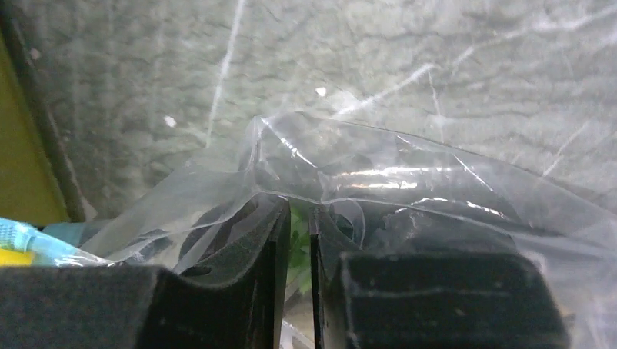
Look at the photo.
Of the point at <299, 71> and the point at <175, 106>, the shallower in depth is the point at <299, 71>.
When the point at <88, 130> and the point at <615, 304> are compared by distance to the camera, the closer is the point at <615, 304>.
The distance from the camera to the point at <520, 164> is 0.13 meters.
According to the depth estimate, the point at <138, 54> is 0.18 meters from the camera.
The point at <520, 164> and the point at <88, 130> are 0.26 meters apart.
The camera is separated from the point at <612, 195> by 0.12 meters.
